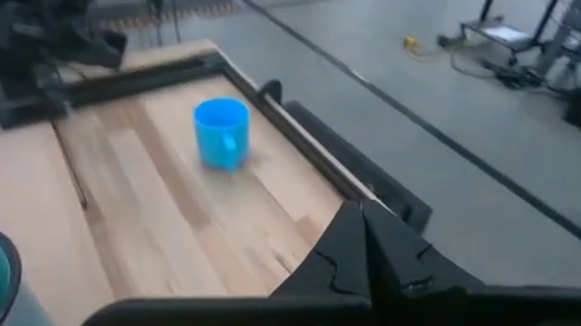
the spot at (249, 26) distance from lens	3.10 meters
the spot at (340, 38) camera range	3.03 meters
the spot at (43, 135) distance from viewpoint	0.68 meters
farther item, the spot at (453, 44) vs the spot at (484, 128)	The spot at (453, 44)
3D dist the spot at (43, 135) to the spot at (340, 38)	2.67 meters
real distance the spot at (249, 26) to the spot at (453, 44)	1.71 meters
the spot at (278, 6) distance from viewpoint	3.44 meters
